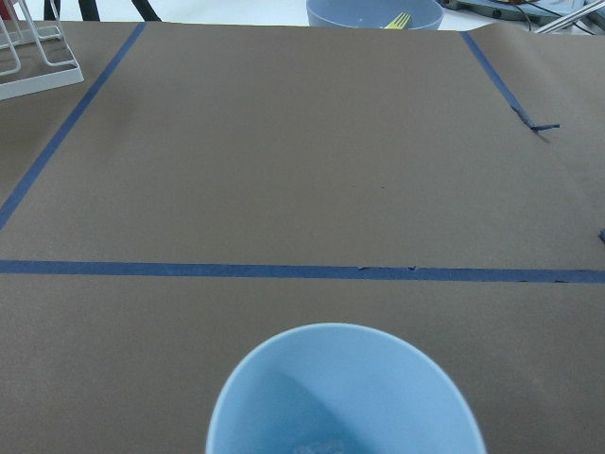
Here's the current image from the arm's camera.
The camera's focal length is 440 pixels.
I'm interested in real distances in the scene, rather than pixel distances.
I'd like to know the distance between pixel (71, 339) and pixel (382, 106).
Roughly 31.7 centimetres
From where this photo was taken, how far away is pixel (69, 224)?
Roughly 28.8 centimetres
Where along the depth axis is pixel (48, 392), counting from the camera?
Roughly 20.7 centimetres
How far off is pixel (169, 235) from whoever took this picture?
Roughly 28.3 centimetres
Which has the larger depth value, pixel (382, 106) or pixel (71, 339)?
Pixel (382, 106)
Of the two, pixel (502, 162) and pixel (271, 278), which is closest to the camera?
Pixel (271, 278)
